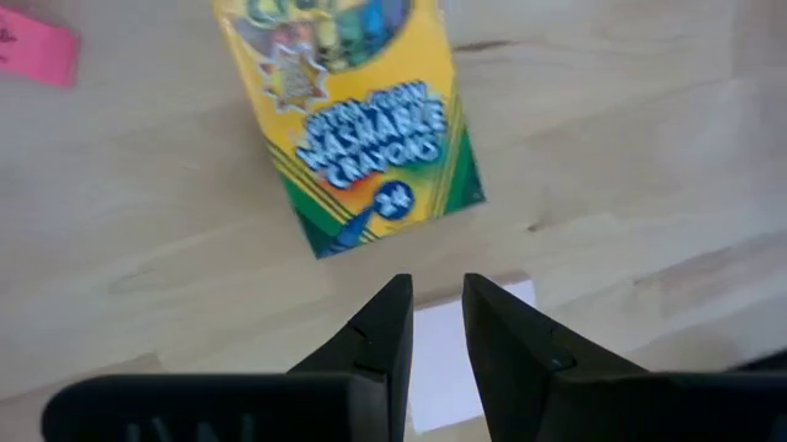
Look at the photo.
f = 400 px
To come at the pink notepad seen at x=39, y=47 from its side facing away from the gripper, should you approach it from its left or right, in the camera's view?
=> Left.
Where, right or left, would the pink notepad be in a top-bottom flipped copy of the picture?
=> Left.
